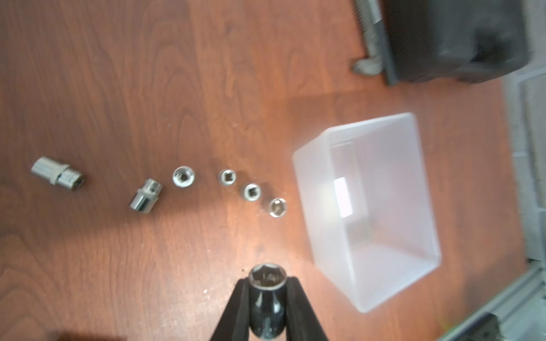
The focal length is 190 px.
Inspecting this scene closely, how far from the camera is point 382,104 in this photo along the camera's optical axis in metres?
0.276

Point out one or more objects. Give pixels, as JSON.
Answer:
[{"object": "storage box", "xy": [322, 224]}]

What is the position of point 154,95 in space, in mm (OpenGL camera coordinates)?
(-106, 69, -177)

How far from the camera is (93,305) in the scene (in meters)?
0.155

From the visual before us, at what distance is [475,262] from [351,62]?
392 millimetres

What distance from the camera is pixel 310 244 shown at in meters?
0.225

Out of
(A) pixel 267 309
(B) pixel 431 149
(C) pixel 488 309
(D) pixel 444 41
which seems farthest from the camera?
(C) pixel 488 309

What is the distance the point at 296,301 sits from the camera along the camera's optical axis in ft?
0.221

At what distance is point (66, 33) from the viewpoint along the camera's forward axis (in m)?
0.157

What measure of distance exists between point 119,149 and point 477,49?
436 millimetres

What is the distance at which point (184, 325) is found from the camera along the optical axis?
0.578ft

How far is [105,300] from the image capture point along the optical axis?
6.19 inches

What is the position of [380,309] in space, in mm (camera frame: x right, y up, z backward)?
(151, -171, -259)

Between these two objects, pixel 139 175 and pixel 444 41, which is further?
pixel 444 41

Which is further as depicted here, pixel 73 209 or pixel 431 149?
pixel 431 149

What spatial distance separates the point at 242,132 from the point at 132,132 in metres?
0.100

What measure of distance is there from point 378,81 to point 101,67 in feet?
1.062

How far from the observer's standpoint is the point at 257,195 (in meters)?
0.183
